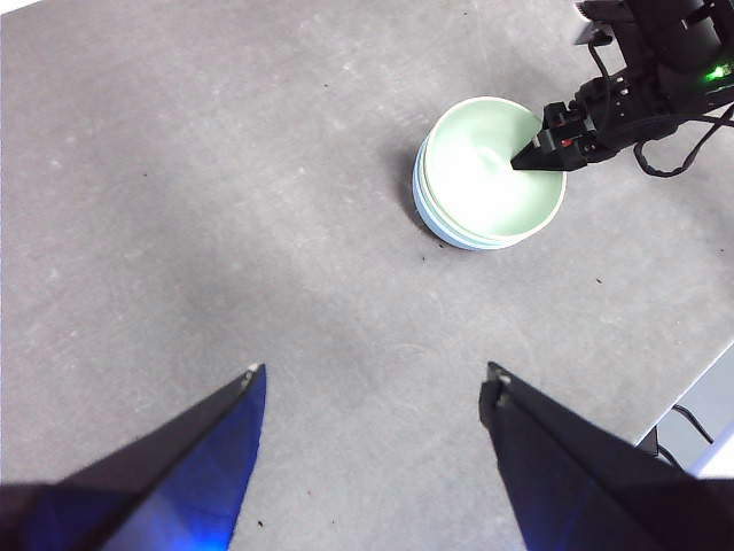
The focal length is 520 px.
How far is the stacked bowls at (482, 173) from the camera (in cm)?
50.2
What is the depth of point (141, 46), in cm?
61.4
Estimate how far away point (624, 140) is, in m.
0.434
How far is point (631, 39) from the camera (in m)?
0.385
